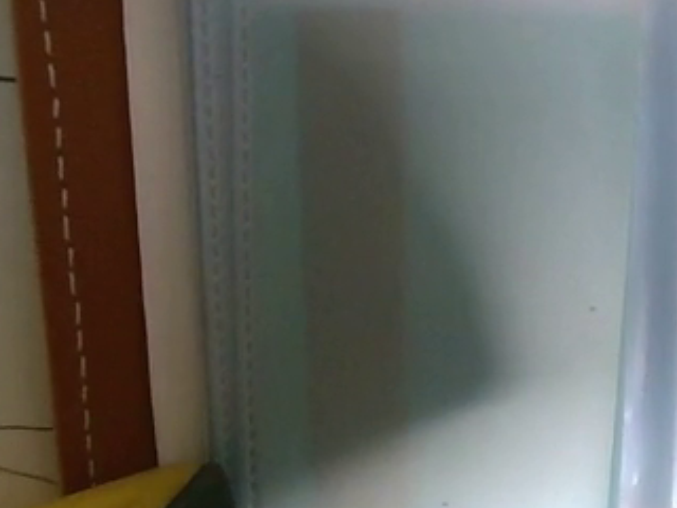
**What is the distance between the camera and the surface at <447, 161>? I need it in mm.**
Estimated at 97 mm.

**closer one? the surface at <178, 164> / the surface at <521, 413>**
That's the surface at <178, 164>.

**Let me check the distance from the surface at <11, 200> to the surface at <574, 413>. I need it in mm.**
They're about 76 mm apart.

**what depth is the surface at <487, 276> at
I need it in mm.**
Approximately 103 mm.

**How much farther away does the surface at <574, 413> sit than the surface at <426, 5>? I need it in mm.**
23 mm.

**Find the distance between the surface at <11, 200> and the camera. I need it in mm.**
Somewhere near 88 mm.

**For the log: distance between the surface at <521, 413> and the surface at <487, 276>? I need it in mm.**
About 21 mm, straight-line.

